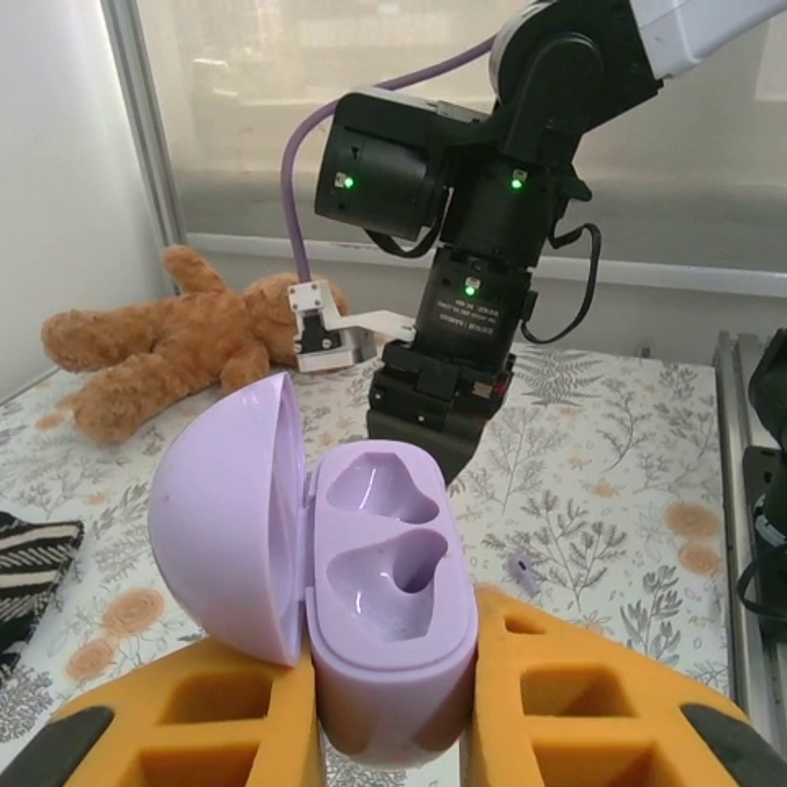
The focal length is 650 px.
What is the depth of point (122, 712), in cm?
6.3
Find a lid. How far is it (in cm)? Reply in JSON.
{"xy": [227, 499], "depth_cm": 7.2}
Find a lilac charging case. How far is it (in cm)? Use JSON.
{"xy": [350, 553], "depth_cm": 8.6}
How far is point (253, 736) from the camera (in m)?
0.061
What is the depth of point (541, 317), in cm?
84.9
